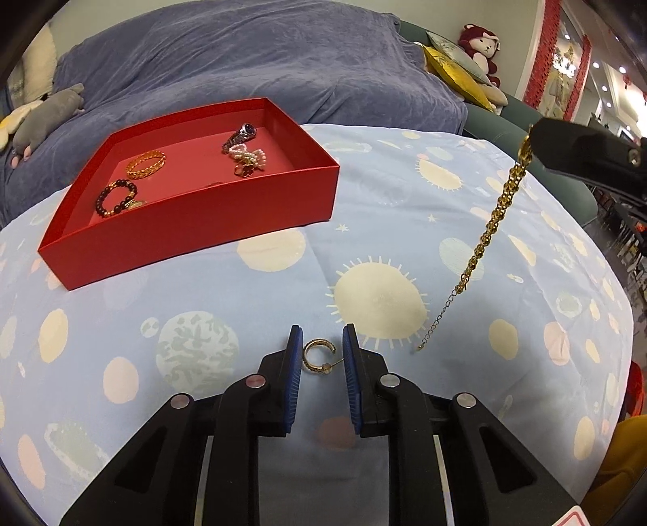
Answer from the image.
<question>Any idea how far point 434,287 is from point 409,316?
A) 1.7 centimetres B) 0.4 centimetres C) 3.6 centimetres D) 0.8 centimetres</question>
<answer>C</answer>
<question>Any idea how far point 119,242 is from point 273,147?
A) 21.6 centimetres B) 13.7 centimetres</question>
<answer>A</answer>
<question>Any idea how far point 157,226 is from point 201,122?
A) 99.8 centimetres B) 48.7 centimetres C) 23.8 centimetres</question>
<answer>C</answer>
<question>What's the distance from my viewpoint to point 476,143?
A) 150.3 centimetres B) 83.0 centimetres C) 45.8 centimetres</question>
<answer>C</answer>
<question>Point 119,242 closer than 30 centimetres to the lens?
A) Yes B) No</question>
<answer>A</answer>
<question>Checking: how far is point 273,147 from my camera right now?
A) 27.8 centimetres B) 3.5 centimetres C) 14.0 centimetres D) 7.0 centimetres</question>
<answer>A</answer>
